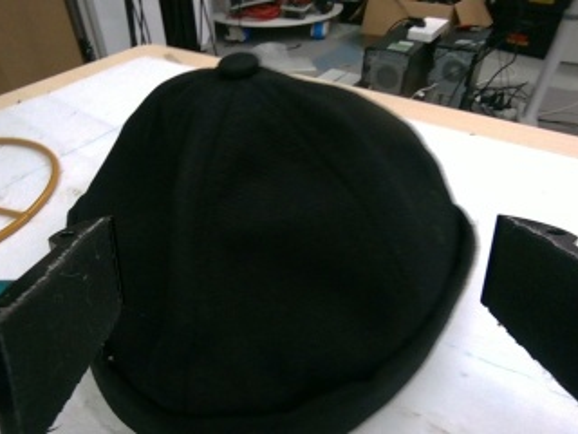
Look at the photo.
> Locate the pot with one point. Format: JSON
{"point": null}
> Give a pixel on the cap, and its distance along the optical axis in m. Format: JSON
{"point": [266, 235], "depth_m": 0.13}
